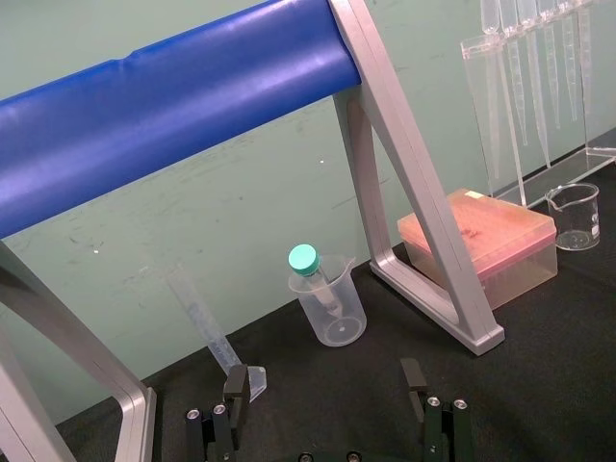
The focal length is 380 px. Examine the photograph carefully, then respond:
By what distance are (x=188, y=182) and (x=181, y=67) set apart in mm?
401

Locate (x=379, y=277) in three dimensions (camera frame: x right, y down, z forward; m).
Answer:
(0.073, 0.049, 0.406)

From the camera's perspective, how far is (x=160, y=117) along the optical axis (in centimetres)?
24.1

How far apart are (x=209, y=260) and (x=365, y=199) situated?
1.335 ft

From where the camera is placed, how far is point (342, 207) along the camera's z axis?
2.334 ft

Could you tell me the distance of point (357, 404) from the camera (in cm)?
28.4

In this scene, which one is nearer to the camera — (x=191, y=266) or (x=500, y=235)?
(x=500, y=235)

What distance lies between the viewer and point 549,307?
11.11 inches

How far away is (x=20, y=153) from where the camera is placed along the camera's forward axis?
23.8 cm

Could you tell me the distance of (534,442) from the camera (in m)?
0.210

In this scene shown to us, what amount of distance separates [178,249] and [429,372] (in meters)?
0.501

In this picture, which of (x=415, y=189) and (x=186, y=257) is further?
(x=186, y=257)

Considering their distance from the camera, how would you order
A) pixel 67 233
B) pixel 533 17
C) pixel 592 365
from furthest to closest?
pixel 67 233, pixel 533 17, pixel 592 365

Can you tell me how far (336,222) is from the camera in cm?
71.8

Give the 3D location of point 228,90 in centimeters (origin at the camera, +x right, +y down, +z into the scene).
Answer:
(-5.3, -9.1, 24.6)

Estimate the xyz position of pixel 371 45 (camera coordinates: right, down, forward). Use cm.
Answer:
(3.8, -11.8, 24.2)

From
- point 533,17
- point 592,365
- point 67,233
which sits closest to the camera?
point 592,365

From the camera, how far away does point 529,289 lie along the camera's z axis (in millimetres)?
302

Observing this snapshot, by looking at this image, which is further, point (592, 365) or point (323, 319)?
point (323, 319)

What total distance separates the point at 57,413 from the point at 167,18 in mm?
733

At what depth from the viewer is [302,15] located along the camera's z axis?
246 mm

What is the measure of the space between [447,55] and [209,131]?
582 millimetres

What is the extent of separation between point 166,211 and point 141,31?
27.0 centimetres
